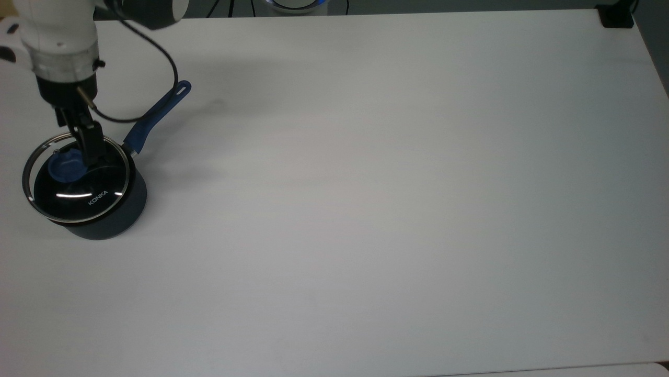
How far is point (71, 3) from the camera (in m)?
0.532
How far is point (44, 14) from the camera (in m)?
0.527
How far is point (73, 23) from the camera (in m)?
0.551
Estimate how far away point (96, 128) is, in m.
0.665
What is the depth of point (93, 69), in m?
0.624
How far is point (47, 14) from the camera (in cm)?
52.9
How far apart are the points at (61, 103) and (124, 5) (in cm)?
16.4
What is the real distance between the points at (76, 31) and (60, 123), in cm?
25.2
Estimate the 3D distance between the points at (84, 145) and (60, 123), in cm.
12.8
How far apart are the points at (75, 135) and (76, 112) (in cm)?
4.4
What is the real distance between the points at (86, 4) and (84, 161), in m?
0.265
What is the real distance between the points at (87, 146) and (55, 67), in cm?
12.6
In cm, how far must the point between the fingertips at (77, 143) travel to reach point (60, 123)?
4.4
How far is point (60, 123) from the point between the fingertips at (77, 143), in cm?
4.4
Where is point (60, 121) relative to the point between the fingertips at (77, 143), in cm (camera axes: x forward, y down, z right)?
0.1, -3.5, -2.9
